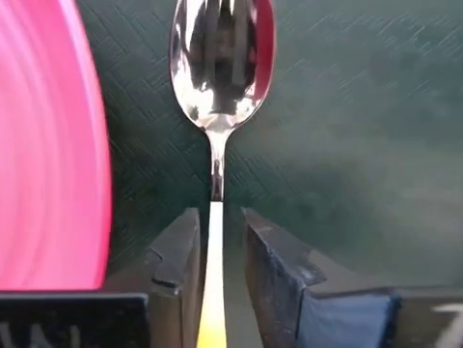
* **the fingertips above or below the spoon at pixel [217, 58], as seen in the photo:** below
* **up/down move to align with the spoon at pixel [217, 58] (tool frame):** 2 inches up
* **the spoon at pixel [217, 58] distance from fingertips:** 2 inches
